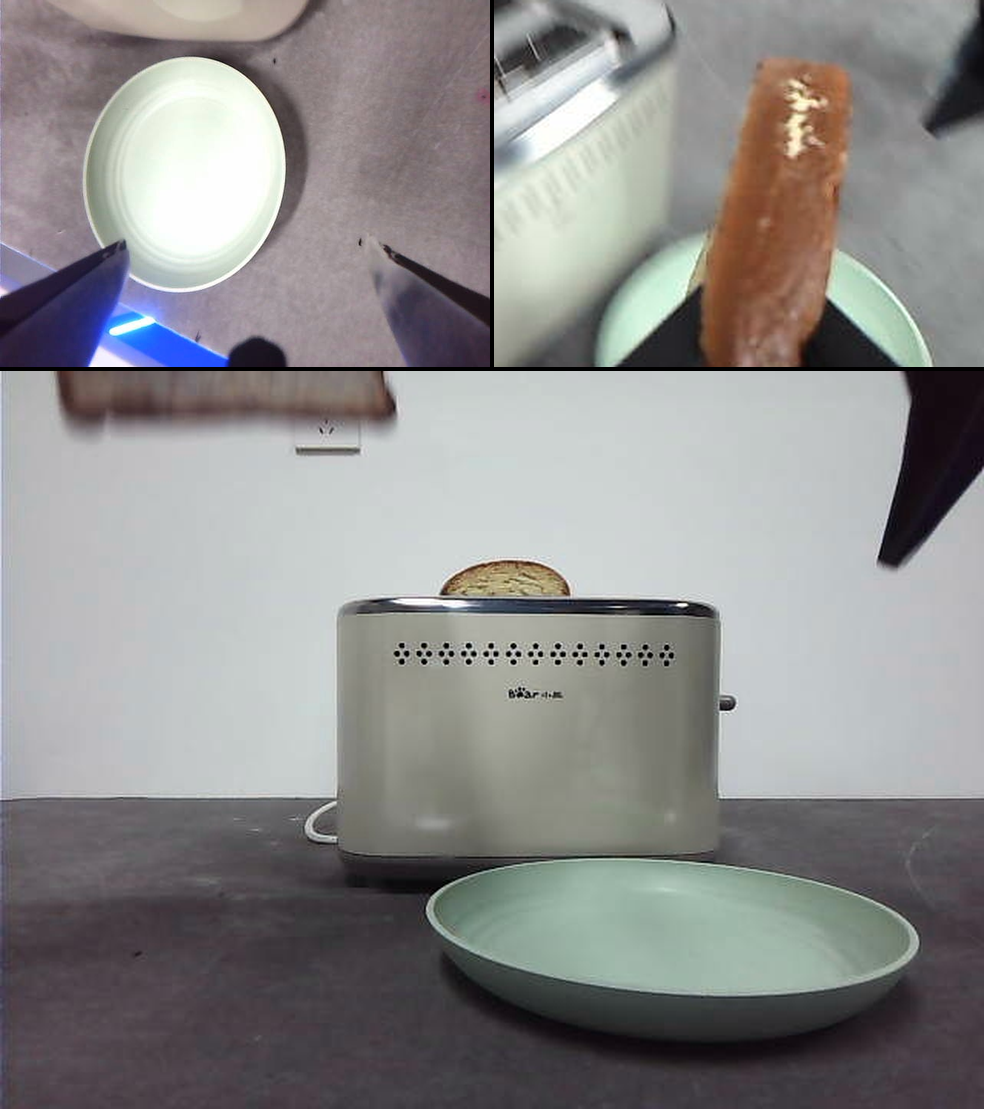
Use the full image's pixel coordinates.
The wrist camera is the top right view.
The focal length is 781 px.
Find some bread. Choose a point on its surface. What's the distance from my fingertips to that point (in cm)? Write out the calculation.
Where the fingertips would meet: at (755, 300), depth: about 13.3 cm
Bread: at (769, 279), depth: about 10.1 cm
Forward = object depth - fingertip depth = 10.1 - 13.3 = -3.2 cm
Right of the fingertips: about 0.2 cm
Down from the fingertips: about -0.9 cm
Straight-line distance = sqrt(forward^2 + right^2 + down^2) = sqrt((-3.2)^2 + 0.2^2 + (-0.9)^2) = 3.3 cm
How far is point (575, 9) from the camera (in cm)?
45.7
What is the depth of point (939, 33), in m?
0.821
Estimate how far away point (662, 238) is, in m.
0.567
